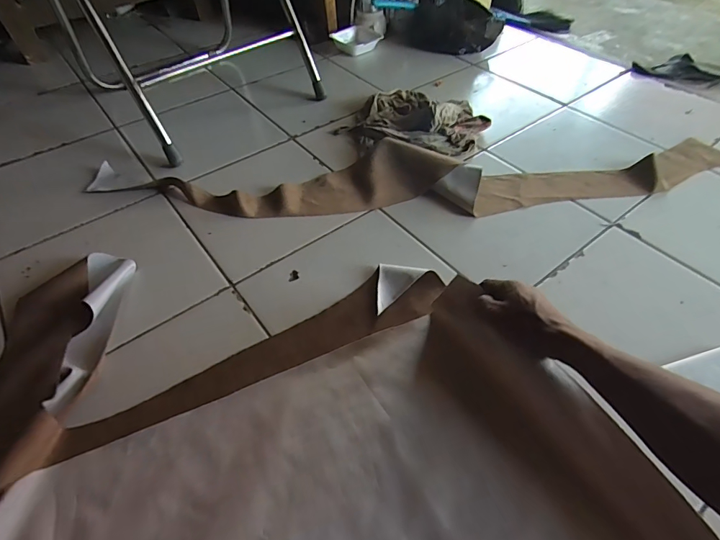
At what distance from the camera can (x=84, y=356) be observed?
551 millimetres

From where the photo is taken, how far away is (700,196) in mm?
751

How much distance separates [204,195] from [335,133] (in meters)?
0.324

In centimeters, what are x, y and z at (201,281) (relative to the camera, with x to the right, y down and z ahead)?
(-25.2, 1.9, 64.7)

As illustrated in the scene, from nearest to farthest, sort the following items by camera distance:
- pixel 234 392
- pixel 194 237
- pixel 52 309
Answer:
pixel 234 392 < pixel 52 309 < pixel 194 237

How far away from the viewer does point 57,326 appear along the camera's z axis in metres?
0.577

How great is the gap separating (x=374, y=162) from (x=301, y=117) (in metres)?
0.269

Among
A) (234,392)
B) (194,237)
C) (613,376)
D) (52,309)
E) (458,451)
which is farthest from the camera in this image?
(194,237)

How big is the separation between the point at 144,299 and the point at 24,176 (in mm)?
459

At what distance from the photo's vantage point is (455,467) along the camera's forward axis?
46.4 cm

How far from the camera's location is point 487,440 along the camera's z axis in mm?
478

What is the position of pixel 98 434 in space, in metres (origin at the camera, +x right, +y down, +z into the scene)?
(-0.317, 0.199, 0.490)

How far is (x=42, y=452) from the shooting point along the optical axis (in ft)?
1.530

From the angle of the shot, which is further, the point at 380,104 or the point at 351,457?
the point at 380,104

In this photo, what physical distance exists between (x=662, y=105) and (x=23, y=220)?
139.6 cm

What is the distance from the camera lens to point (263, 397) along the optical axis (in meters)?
0.522

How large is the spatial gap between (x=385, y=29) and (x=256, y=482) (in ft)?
4.039

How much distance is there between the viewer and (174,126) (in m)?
0.959

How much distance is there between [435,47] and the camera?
1183mm

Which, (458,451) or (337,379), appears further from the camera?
(337,379)

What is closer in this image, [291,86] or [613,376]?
[613,376]

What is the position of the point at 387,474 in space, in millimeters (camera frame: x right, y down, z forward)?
(31, 234, 465)

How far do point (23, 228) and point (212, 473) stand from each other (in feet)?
1.928
